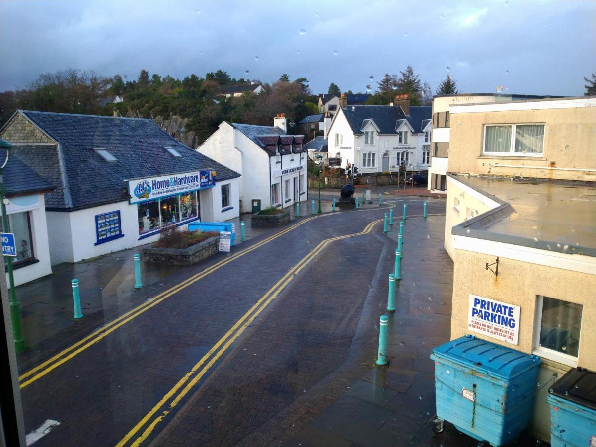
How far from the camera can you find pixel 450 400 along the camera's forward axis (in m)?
6.44

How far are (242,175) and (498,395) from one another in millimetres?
29397

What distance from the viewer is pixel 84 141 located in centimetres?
2091

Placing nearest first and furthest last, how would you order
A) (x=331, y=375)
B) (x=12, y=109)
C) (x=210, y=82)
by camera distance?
(x=331, y=375), (x=12, y=109), (x=210, y=82)

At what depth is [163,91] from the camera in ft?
210

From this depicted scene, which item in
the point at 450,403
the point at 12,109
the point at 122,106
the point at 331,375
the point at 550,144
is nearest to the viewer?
the point at 450,403

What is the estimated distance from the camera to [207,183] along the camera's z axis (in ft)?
88.0

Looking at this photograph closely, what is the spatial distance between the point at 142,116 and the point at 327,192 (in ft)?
90.0

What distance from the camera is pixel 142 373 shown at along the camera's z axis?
8555mm

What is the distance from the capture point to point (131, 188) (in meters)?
20.1

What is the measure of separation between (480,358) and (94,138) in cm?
2063

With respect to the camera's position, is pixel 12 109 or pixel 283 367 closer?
pixel 283 367

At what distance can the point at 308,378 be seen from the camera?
845cm

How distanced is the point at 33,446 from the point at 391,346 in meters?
6.74

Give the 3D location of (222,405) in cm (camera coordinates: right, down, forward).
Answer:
(-126, 305, 750)

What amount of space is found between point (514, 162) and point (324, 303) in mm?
8239

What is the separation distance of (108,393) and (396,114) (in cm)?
5717

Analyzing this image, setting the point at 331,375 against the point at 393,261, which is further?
the point at 393,261

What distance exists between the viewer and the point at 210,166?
28.6 metres

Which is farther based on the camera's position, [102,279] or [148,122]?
[148,122]

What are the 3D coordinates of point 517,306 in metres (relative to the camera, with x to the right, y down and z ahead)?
(3.21, 1.21, 6.53)

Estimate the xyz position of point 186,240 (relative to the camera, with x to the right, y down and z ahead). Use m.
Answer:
(-4.44, 0.68, 17.81)

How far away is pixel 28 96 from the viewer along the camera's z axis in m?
30.8
